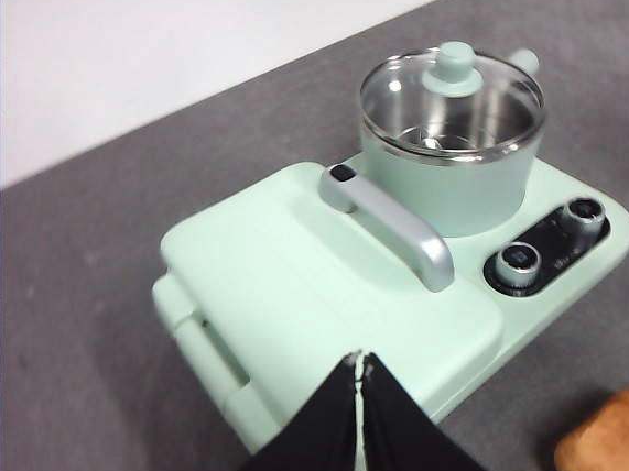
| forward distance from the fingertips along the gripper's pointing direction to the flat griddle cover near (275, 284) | 0.239m |
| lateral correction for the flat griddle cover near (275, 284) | Left |
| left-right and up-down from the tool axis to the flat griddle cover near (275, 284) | 0.064m left / 0.085m down |
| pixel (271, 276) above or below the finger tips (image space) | Above |
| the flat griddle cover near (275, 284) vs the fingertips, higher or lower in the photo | Higher |
